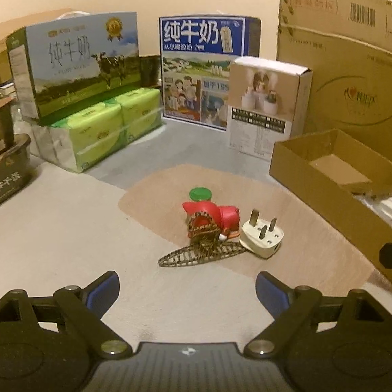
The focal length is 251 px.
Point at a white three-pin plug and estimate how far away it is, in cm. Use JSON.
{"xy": [261, 236], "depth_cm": 28.8}
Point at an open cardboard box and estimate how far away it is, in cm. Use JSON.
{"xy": [363, 222], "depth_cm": 27.5}
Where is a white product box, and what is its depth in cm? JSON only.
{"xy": [265, 108], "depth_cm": 40.9}
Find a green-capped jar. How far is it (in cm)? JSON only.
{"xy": [200, 194], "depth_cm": 33.7}
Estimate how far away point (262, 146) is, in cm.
45.9
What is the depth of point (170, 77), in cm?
56.3
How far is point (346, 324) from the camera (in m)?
0.061
